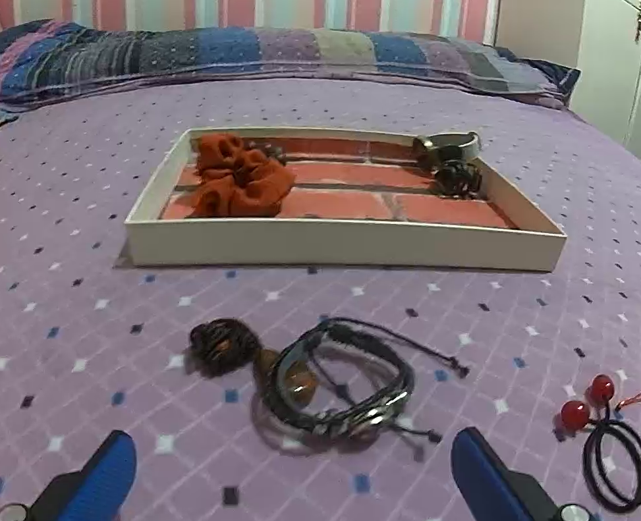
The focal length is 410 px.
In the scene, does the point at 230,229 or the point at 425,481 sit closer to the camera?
the point at 425,481

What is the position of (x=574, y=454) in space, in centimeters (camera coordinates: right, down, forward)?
(12.8, 8.9, 15.4)

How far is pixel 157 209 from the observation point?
0.31 m

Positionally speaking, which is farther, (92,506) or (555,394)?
(555,394)

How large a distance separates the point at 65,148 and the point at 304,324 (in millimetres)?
507

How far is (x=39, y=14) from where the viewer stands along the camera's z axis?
118.6 cm

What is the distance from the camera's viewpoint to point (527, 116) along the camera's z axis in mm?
942

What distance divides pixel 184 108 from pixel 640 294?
74.3cm

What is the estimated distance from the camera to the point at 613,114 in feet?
4.19

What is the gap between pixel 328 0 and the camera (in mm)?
1465

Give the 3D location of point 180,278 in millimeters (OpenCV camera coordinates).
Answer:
(-89, 11, 249)

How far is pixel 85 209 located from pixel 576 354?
1.352 ft

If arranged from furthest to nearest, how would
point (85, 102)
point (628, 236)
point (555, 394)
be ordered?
point (85, 102) → point (628, 236) → point (555, 394)

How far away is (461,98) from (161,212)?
94.2 centimetres

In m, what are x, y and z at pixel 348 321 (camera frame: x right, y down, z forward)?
(0.016, 0.034, 0.226)

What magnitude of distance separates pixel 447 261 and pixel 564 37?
1.53 meters

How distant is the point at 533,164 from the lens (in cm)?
56.7

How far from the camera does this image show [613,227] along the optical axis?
41.2 cm

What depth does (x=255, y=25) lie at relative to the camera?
4.839 feet

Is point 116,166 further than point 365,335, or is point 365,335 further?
point 116,166

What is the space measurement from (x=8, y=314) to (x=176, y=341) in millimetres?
124

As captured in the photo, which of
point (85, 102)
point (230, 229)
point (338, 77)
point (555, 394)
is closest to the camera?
point (555, 394)

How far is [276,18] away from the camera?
58.00 inches
